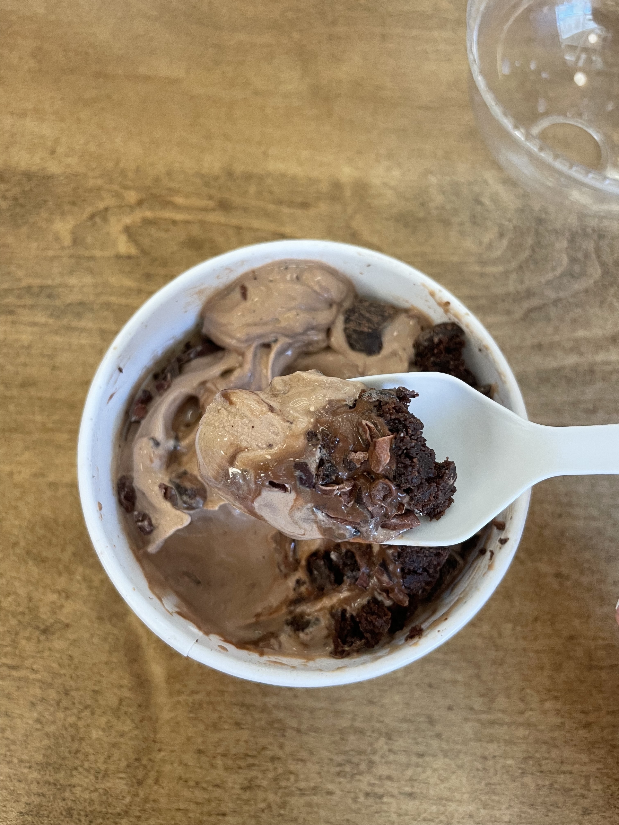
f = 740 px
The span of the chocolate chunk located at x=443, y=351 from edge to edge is 1.6 cm.
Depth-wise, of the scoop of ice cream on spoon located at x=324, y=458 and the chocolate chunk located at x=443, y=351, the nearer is the scoop of ice cream on spoon.
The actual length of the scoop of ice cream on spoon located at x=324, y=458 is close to 4.8 cm.
